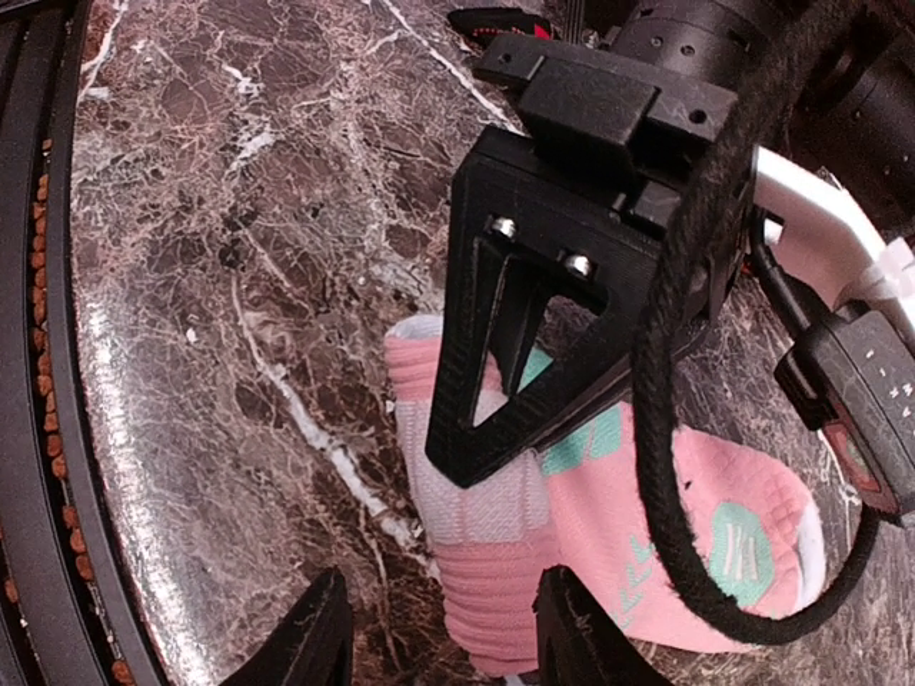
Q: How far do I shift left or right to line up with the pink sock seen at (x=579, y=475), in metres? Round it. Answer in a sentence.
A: Measured sideways from the fingers, the position of the pink sock seen at (x=579, y=475) is 0.04 m right.
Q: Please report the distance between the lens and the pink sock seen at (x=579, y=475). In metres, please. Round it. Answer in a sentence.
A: In this image, the depth of the pink sock seen at (x=579, y=475) is roughly 0.14 m.
